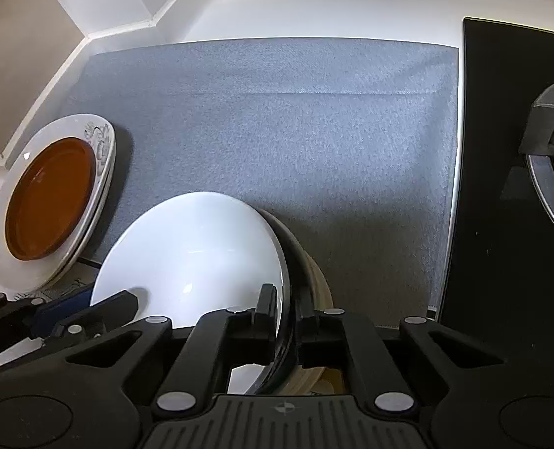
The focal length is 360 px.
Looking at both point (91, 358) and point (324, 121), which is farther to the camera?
point (324, 121)

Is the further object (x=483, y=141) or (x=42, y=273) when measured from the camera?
(x=42, y=273)

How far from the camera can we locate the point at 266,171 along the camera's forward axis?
1.012 feet

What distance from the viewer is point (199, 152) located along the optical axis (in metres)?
0.34

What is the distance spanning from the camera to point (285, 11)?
16.42 inches

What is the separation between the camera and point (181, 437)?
0.05 m

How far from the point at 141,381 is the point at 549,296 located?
0.807 feet

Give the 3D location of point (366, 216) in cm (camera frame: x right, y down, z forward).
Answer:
(6.4, -0.6, 26.1)

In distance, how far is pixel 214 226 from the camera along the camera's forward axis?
0.17 metres

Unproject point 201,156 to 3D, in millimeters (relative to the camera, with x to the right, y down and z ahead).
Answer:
(-70, -63, 338)

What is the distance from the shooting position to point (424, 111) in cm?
28.0

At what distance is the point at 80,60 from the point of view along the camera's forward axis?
461 millimetres

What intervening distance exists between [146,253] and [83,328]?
51 millimetres

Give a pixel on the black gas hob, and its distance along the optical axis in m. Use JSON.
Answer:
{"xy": [552, 183], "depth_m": 0.223}

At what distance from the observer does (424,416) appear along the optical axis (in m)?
0.06

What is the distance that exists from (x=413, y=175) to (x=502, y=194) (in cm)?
7.0

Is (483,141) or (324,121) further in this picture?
(324,121)

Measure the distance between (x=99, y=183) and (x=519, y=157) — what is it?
0.36m
